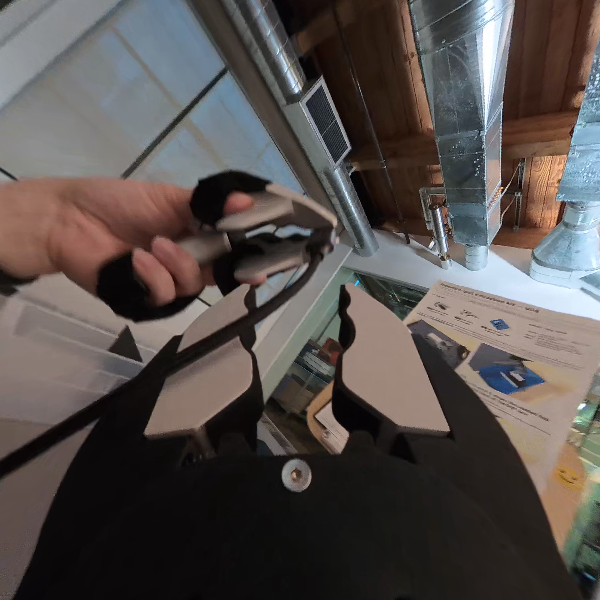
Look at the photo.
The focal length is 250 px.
1. The surface at (56, 28) or the surface at (574, 498), farther from camera?
The surface at (56, 28)
2. The surface at (356, 13) or the surface at (392, 118), farther from camera?
The surface at (392, 118)
3. The surface at (403, 72) or the surface at (273, 21), farther from camera?
The surface at (403, 72)
4. Need depth of the surface at (502, 292) from the camera. Roughly is fine.
About 2.5 m
5. Estimate the real-world distance between the surface at (356, 13) and the surface at (403, 72). Roughly is fine.
About 0.6 m
6. For the log: distance between the surface at (273, 21) and the surface at (56, 28)? Roughly is fine.
About 1.5 m
7. If I drew a straight line from the surface at (392, 118) to the surface at (502, 292), how long would it be? Roughly is fine.
About 2.1 m
